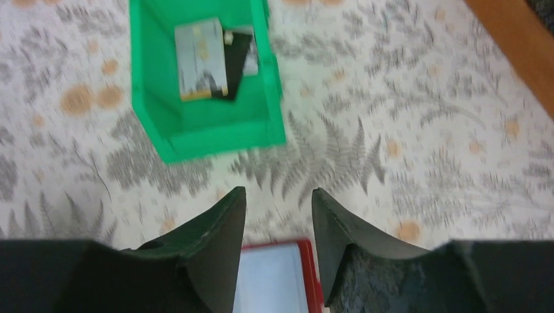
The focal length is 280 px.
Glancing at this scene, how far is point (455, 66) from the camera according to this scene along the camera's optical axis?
11.52 inches

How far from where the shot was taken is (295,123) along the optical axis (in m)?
0.297

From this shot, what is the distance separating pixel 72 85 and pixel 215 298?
0.364 meters

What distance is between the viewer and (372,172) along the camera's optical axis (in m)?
0.279

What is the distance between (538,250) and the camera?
1.32 inches

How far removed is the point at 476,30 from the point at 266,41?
233 millimetres

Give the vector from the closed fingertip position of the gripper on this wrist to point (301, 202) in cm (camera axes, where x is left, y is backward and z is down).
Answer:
(-2.2, -13.1, 2.4)

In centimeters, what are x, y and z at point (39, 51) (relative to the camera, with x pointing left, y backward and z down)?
(29.9, -34.8, -13.5)

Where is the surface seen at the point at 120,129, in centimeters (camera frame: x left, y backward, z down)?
(17.9, -31.5, -3.4)

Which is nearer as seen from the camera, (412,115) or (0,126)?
(412,115)

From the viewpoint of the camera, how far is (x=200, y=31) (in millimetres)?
324

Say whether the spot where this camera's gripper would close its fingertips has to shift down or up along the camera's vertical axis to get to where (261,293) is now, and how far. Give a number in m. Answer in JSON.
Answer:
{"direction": "down", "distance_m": 0.105}

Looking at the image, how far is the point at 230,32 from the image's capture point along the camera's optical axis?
0.323 meters

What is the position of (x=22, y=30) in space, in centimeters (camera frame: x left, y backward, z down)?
(32.8, -35.7, -16.5)

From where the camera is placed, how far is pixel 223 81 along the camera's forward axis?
311 mm

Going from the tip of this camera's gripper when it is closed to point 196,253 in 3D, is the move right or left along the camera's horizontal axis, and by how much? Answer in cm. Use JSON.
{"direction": "left", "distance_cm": 1.9}

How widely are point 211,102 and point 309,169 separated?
0.426 ft

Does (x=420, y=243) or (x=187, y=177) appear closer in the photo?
(x=420, y=243)

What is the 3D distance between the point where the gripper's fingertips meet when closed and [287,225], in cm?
13.6

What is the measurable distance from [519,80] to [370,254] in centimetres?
33.0

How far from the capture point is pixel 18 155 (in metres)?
0.321

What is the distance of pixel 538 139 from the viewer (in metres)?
0.270

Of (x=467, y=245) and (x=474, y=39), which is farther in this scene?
(x=474, y=39)

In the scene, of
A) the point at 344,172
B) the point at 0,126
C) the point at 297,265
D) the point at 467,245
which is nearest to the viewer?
the point at 467,245

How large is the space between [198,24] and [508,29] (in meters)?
0.323

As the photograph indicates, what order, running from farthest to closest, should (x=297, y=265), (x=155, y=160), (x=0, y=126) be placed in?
(x=0, y=126), (x=155, y=160), (x=297, y=265)

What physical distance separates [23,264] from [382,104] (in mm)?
301
